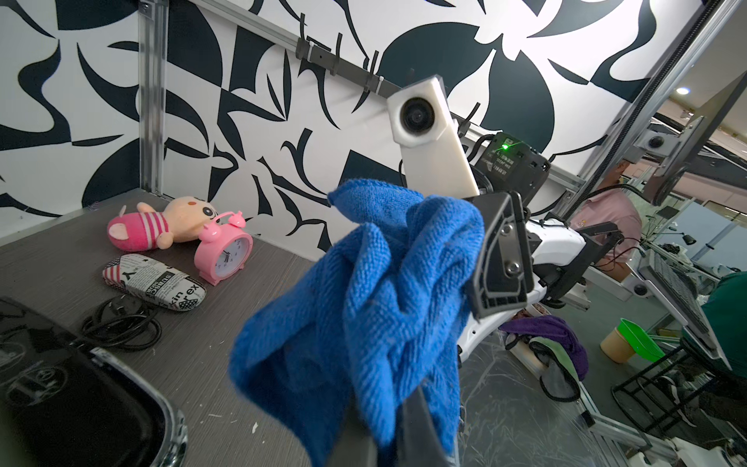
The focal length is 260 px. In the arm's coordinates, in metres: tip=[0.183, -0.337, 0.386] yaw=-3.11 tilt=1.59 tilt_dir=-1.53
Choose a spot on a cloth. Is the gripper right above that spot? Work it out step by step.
Cloth: pixel (364, 308)
Spot straight below the gripper: (381, 372)
Offset right in the image ~ -0.017 m
Offset up in the image ~ -0.010 m, after correcting for the viewing angle (in raw pixels, the point is above the landing spot)
Image right, in the arm's axes = (cos(yaw), sin(yaw)) = (cos(-3.11), sin(-3.11)) = (-1.000, -0.032)
Image up, in the arm's axes = (-sin(yaw), cos(yaw)) = (0.032, -1.000)
Move = offset right * image right + offset up * image up = -0.017 * (-1.000, -0.032) + (-0.010) * (0.032, -1.000) = (0.017, 0.011) m
Target = tip + move = (0.183, -0.337) + (0.017, 0.011) = (0.200, -0.326) m
Distance to move = sqrt(0.017**2 + 0.011**2) = 0.02025 m
Lined up (within 0.02 m)? 0.02025 >= 0.02, so no
